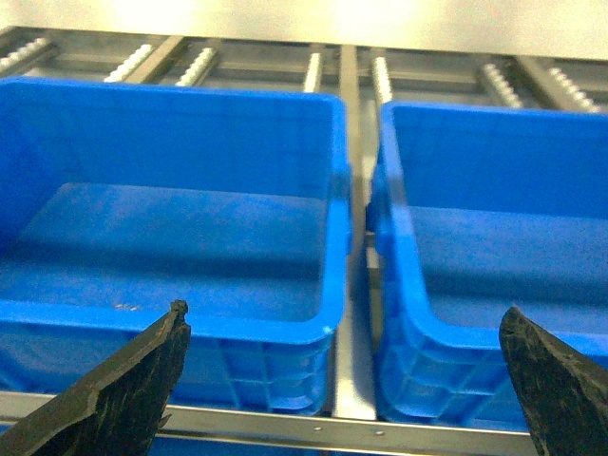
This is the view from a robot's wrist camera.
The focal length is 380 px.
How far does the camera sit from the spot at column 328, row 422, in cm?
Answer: 34.1
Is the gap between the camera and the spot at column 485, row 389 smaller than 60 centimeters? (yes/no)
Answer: Yes.
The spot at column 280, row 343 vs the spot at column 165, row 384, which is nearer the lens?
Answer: spot at column 165, row 384
